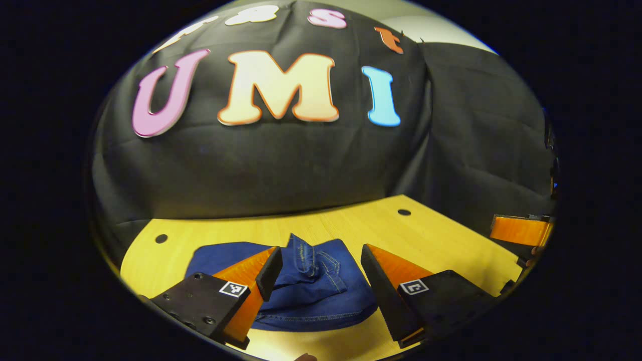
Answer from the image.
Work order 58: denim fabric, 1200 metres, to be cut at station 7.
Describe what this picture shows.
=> A gripper with two orange and black fingers reaches toward a blue denim item on a wooden table, with colourful letters on a dark cloth behind it.
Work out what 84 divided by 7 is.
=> 84 divided by 7 is 12.
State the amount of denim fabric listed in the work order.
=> The work order lists 1200 metres of denim fabric.
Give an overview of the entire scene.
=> A fisheye view shows a light wooden table with a piece of blue denim clothing lying between two orange and black gripper fingers, each with a black and white square marker near it. Behind the table hangs a wrinkled black cloth with large colourful letters, including a pink U, an orange M and a blue I. The corners of the picture are black around the rounded view.
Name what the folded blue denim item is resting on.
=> A light wooden table.
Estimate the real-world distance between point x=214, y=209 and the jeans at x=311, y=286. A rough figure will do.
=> Just about 15 in.
